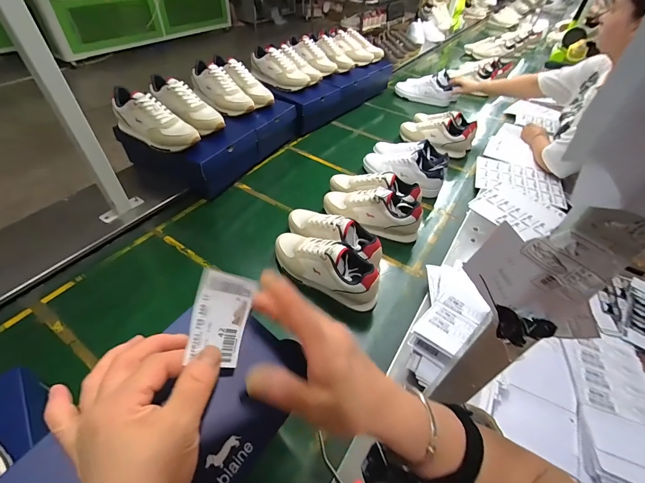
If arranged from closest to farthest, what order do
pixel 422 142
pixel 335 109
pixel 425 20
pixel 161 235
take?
1. pixel 161 235
2. pixel 422 142
3. pixel 335 109
4. pixel 425 20

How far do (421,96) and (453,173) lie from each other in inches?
23.04

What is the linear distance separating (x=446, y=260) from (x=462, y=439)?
0.577m

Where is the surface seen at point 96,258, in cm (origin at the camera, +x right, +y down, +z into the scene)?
(-55.7, 4.3, 76.9)

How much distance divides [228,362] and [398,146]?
1038 millimetres

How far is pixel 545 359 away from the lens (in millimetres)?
599

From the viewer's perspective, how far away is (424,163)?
3.397ft

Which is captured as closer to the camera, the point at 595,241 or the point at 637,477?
the point at 595,241

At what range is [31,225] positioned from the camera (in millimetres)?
805

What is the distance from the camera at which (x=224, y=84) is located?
100.3 centimetres

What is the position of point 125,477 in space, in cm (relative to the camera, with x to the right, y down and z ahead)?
(-10.3, 12.3, 16.4)

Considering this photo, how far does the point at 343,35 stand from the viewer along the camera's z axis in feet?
4.797

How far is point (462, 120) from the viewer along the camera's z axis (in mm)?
1233

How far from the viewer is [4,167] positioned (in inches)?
77.78

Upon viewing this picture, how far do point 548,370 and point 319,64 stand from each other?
130.1 cm

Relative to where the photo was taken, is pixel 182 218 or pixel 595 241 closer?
pixel 595 241

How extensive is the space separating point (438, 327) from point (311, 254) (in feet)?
0.990

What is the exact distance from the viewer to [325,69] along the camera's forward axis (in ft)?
4.335

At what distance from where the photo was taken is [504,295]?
0.916 ft

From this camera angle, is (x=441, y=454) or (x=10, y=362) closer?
(x=441, y=454)

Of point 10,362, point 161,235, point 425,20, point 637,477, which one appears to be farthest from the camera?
point 425,20

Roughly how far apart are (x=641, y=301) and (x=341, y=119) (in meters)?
1.394

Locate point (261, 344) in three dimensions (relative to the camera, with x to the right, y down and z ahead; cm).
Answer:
(-5.5, 9.3, 28.4)
